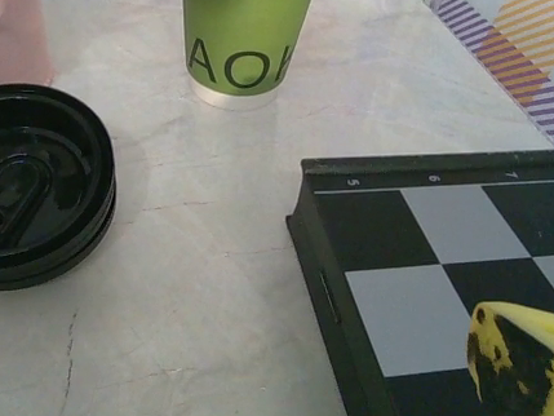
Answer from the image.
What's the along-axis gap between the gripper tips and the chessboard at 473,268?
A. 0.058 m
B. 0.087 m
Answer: B. 0.087 m
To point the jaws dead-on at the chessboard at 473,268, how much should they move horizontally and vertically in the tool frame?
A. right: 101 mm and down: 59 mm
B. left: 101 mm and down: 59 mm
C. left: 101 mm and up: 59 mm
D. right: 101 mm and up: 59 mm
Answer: A. right: 101 mm and down: 59 mm
